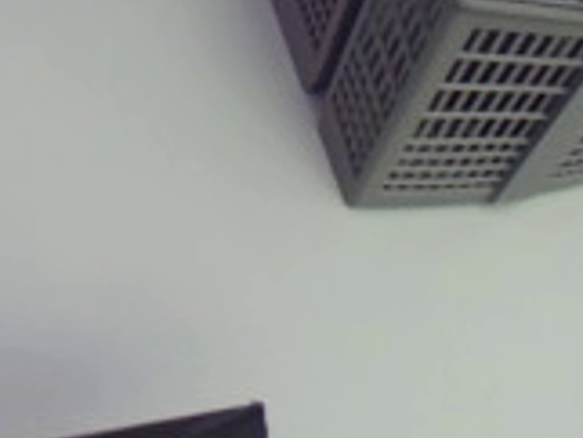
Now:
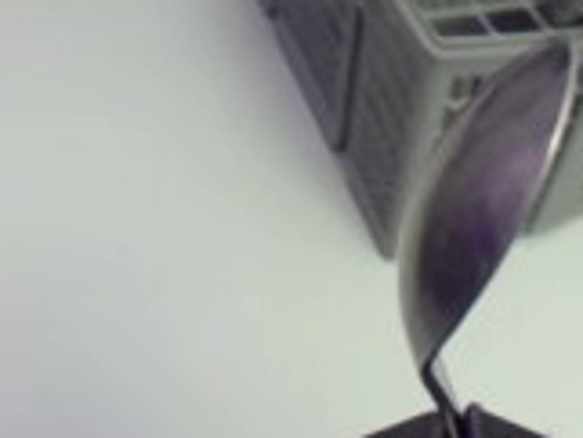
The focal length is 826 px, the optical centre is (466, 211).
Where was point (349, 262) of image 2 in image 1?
[308, 207]
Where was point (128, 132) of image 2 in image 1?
[101, 39]
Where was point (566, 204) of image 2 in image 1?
[536, 178]
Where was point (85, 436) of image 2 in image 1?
[23, 347]
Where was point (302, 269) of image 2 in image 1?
[266, 205]
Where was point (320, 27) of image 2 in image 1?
out of view
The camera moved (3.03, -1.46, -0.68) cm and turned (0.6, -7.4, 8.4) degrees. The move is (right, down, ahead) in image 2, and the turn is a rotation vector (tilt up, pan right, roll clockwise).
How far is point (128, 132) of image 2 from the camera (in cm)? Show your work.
In image 1: (101, 39)
Lens distortion: too large to triangulate
Depth by eye ≈ 35.4 cm
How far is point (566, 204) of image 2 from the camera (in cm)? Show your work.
In image 1: (536, 178)
Lens distortion: small
With the camera's turn undone = (536, 178) rotated by (-0.6, 7.4, -8.4) degrees = (640, 168)
Shift in x = 640 - 566 = 74 px
Pixels from centre = 640 - 466 = 174 px
Depth = (focal length × move right - pixels from centre × move ahead) / shift = (826 × 3.03 - 174 × (-0.68)) / 74 = (2502.78 - (-118.32)) / 74 = 2621.1 / 74 = 35.4 cm
